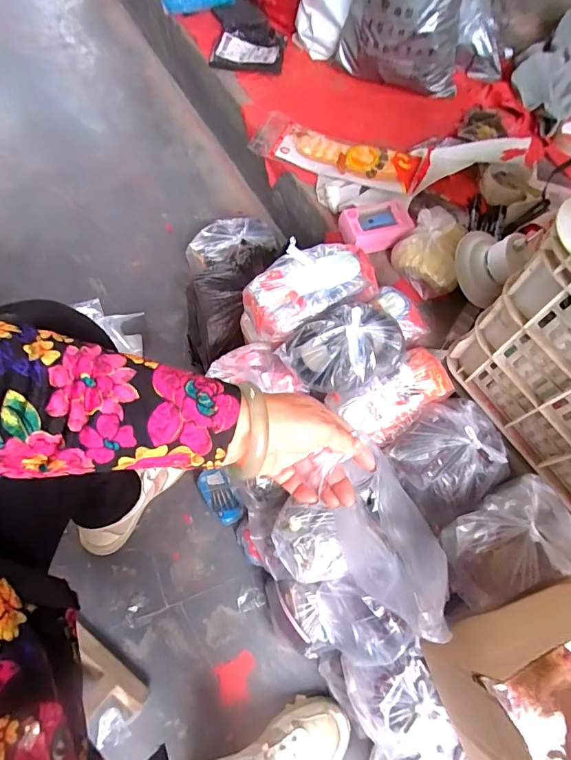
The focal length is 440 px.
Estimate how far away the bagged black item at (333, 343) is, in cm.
59.9
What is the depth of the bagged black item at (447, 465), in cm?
59.1
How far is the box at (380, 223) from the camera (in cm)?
73.6
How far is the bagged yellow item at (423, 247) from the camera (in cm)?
71.3
